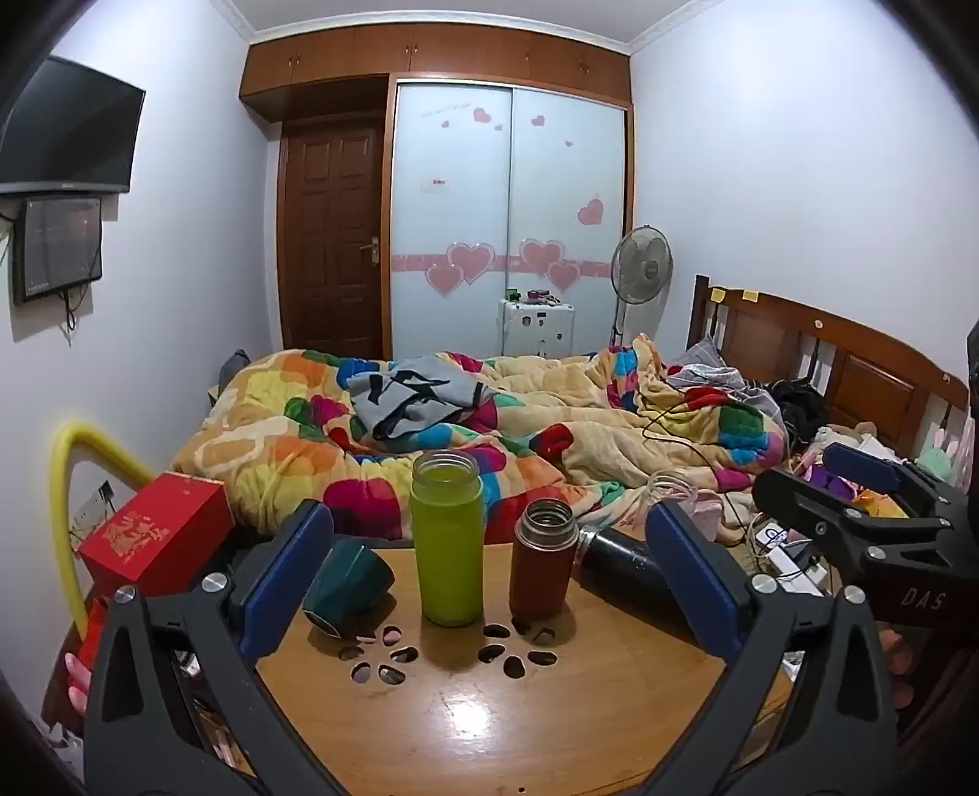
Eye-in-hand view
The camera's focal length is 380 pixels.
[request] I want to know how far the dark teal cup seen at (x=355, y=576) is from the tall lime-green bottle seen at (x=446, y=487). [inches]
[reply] Approximately 5.5 in.
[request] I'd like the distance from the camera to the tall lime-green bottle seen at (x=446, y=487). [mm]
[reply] Approximately 277 mm.
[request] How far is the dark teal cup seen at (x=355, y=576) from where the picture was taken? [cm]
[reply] Approximately 30.7 cm.
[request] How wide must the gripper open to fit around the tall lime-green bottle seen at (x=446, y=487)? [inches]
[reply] Approximately 2.3 in.
